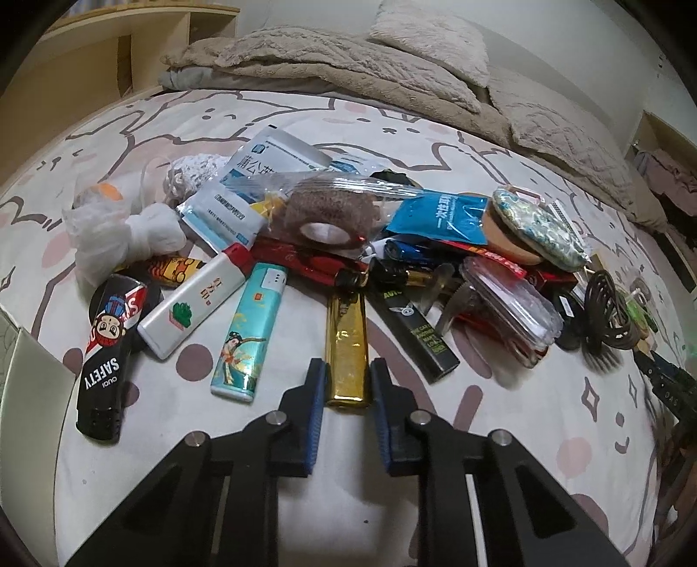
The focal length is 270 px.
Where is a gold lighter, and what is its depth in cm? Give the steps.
Position in the image: (347, 341)
Endpoints: (325, 350), (367, 350)
Size in the image = 367 - 325 = 42 px
Real size ≈ 2.0 cm
Distance from the camera = focal length · real size / size in the image = 270 · 2.0 / 42 = 12.9 cm
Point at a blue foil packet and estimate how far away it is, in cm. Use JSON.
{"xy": [434, 215], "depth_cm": 16.6}
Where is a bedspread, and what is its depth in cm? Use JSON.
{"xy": [376, 512], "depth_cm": 8.3}
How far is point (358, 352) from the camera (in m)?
0.127
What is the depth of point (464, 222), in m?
0.166
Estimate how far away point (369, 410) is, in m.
0.114
